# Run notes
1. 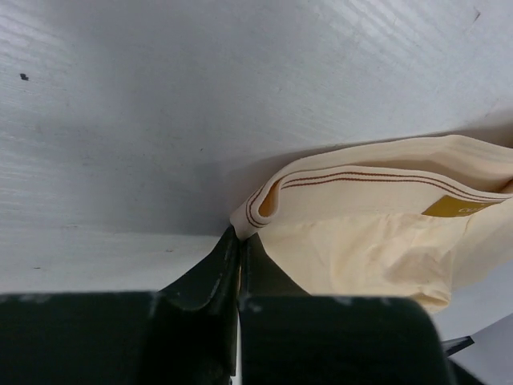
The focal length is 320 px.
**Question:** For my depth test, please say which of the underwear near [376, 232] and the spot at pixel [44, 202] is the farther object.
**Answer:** underwear near [376, 232]

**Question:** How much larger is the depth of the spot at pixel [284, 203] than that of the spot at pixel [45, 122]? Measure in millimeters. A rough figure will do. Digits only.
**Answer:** 59

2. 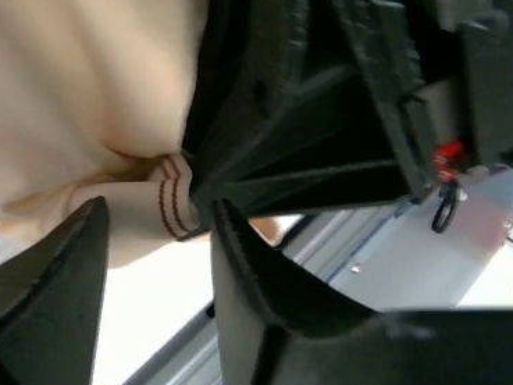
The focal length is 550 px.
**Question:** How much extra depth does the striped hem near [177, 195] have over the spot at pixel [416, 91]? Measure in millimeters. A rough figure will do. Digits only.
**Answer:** 26

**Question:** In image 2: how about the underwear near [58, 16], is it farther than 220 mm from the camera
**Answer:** no

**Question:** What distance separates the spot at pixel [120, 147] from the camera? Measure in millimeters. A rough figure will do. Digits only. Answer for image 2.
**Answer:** 153

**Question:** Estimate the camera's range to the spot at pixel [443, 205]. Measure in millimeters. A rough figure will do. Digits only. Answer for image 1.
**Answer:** 188

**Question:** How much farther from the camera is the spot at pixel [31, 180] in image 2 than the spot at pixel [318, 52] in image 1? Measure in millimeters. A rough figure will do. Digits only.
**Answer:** 50

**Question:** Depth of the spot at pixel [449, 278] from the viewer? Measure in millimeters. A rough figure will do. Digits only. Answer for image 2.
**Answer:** 797

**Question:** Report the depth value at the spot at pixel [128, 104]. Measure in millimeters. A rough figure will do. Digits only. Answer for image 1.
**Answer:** 91

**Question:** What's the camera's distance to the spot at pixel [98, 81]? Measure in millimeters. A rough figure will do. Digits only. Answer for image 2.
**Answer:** 138

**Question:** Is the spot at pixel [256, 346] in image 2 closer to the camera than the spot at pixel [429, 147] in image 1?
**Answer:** yes

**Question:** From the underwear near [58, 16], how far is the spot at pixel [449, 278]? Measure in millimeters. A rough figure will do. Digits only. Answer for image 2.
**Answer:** 755

